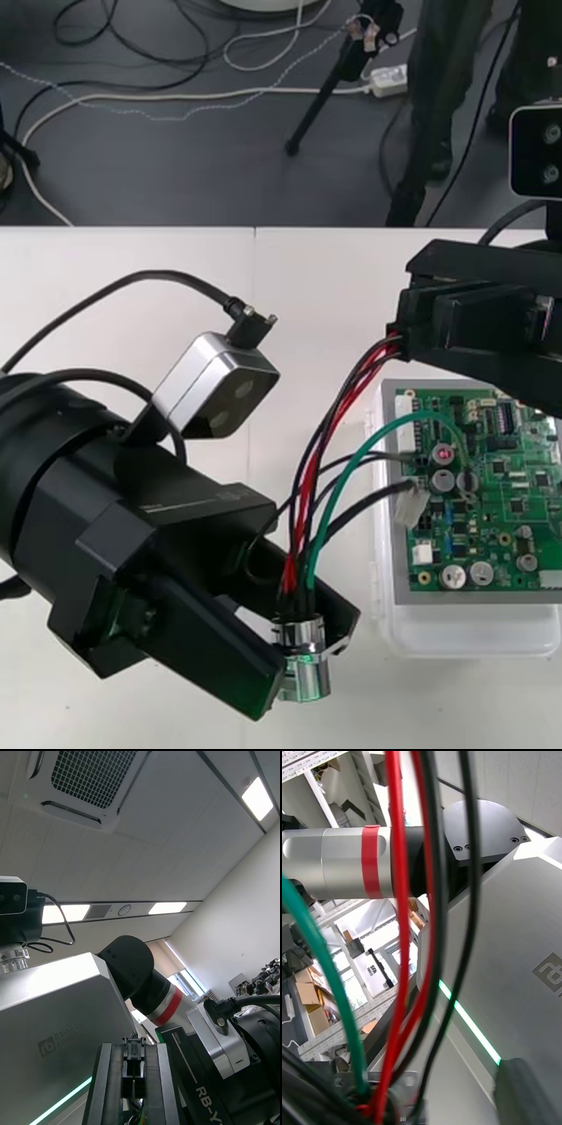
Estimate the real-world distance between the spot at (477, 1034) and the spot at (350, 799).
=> Just about 121.7 inches.
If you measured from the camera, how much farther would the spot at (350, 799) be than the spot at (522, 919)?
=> About 102.1 inches.
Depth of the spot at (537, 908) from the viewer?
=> Estimated at 6.4 inches.
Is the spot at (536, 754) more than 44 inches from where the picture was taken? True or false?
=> True.
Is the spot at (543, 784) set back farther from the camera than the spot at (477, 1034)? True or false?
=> True.
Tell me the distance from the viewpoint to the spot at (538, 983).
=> 5.7 inches or so.
